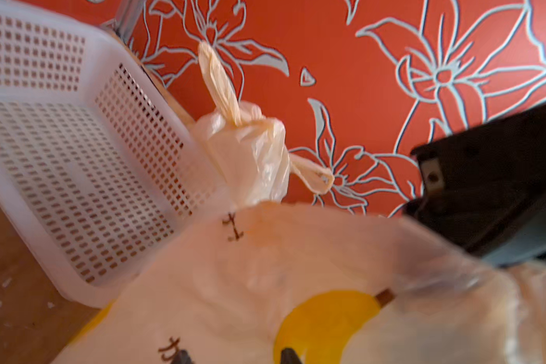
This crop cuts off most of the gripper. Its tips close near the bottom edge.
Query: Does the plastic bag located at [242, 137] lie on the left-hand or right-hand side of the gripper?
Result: right
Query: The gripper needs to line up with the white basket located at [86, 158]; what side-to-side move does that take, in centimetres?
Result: left by 21.7 centimetres
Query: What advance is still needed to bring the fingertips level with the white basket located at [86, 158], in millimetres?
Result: 315 millimetres
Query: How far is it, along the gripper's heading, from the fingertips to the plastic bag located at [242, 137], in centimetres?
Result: 33.5 centimetres
